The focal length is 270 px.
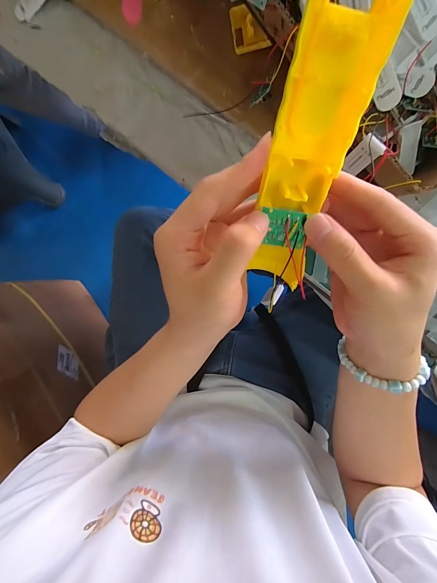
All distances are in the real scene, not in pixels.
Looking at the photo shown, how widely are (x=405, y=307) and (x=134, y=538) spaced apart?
242mm

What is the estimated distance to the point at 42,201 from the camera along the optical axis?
1.053 m

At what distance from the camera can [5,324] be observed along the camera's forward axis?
1.869ft

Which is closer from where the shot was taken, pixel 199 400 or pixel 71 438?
pixel 71 438

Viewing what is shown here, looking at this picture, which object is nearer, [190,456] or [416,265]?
[416,265]

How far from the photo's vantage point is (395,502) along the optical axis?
249mm

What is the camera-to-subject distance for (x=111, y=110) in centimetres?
32.1

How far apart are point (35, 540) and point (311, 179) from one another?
0.294 m

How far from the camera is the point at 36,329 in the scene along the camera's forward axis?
0.629 m

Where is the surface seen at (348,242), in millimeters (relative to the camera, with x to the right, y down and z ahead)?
(76, -29, 151)

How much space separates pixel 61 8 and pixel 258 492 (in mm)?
574

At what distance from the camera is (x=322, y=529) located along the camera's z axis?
8.24 inches

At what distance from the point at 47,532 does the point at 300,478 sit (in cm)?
20.8

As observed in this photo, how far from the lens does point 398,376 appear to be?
19.5 centimetres

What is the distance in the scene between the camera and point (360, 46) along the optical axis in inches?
4.50

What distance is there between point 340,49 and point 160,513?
32.6 cm

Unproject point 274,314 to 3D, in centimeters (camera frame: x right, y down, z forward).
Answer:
(11.6, 4.7, 54.1)

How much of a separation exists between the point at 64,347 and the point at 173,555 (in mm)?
620

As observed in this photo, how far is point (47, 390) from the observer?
0.555 metres

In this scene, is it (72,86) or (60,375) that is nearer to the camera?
(72,86)

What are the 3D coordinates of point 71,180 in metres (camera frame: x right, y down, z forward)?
(-0.578, -0.441, 1.070)

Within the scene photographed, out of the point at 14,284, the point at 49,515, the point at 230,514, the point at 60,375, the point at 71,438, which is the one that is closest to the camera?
the point at 49,515

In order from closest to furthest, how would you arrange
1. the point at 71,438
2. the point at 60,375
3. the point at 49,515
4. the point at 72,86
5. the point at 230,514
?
the point at 49,515 < the point at 230,514 < the point at 71,438 < the point at 72,86 < the point at 60,375
